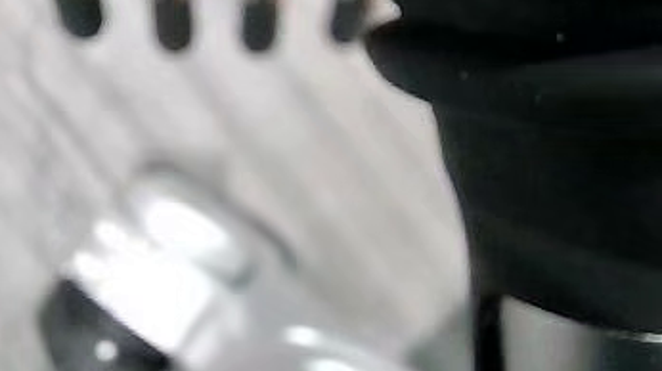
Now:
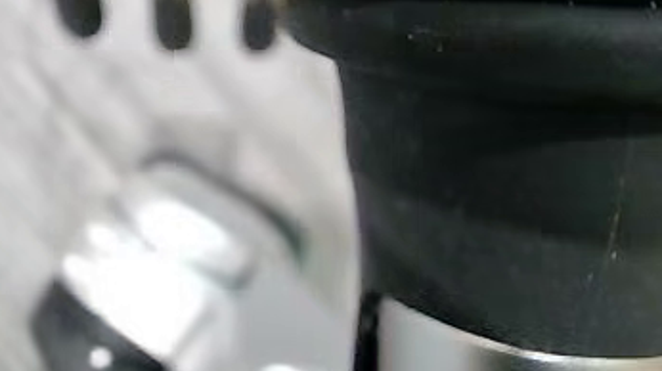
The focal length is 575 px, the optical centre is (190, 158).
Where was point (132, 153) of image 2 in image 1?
[125, 166]
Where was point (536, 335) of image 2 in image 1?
on the gripper
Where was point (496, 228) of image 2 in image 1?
on the gripper
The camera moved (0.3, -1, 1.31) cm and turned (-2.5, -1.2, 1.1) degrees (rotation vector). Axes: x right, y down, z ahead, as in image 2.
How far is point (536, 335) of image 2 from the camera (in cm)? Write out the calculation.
Same point in image 1: it moves with the camera, so can't triangulate
Depth ≈ 7.1 cm
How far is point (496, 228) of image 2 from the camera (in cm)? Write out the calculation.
Same point in image 1: it moves with the camera, so can't triangulate
Depth ≈ 7.0 cm
